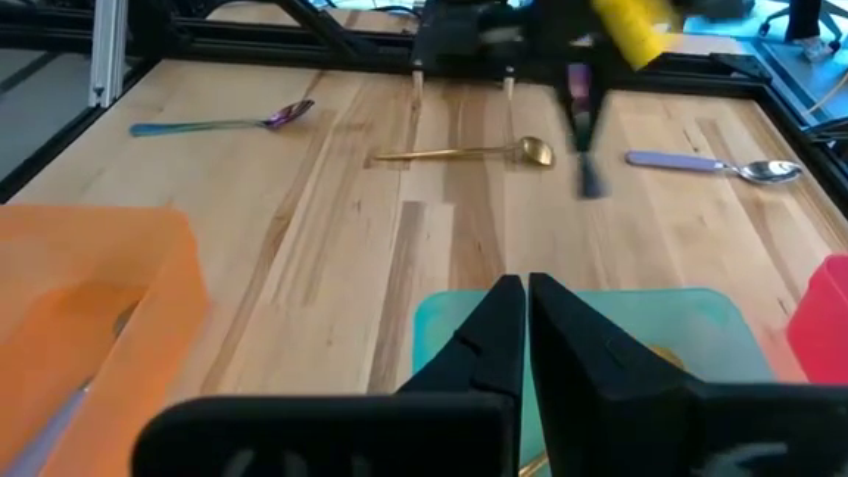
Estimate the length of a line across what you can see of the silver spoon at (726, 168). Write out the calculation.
Actual size ≈ 17.3 cm
Edges: (627, 162), (800, 174)
Size in pixels = √((800 - 627)² + (174 - 162)²) = 173 px
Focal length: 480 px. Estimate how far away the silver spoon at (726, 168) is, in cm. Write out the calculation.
Depth = focal length × actual size / size in pixels = 480 × 17.3 / 173 = 48.0 cm
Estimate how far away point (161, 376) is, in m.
0.27
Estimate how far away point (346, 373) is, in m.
0.30
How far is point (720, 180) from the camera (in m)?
0.47
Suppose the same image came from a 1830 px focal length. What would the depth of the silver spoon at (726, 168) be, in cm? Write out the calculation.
Depth = focal length × actual size / size in pixels = 1830 × 17.3 / 173 = 183.0 cm
